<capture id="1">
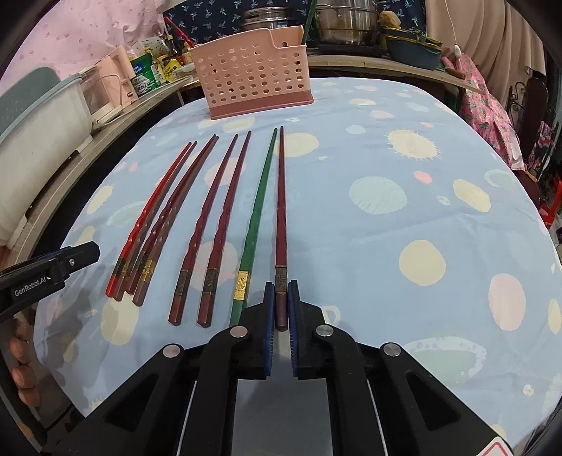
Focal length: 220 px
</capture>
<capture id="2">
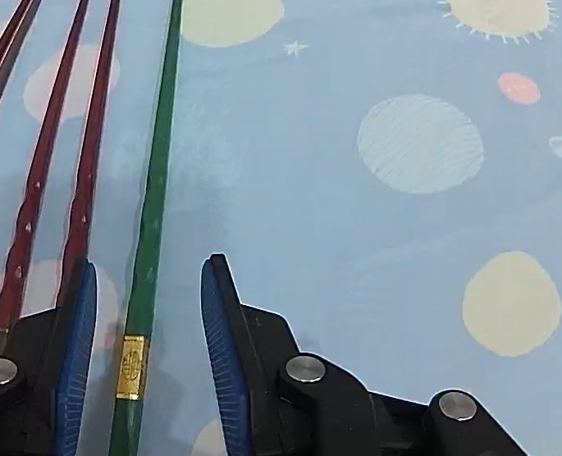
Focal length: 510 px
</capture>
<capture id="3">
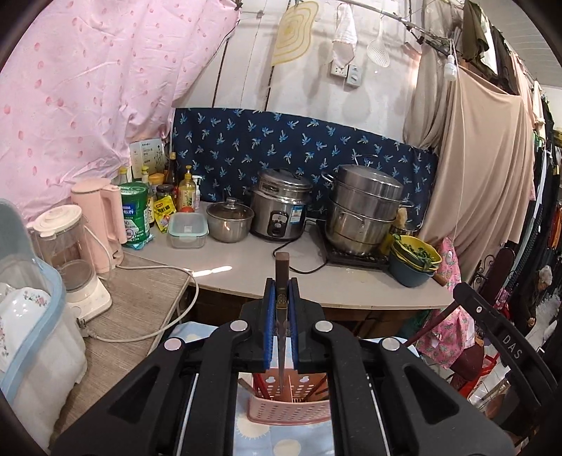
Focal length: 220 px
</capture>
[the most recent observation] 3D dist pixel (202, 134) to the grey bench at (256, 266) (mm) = 724
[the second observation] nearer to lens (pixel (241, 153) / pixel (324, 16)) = pixel (241, 153)
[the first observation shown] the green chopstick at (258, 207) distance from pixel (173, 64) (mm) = 1095
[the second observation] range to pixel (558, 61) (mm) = 205
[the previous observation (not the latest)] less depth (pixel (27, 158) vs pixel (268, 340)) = pixel (268, 340)
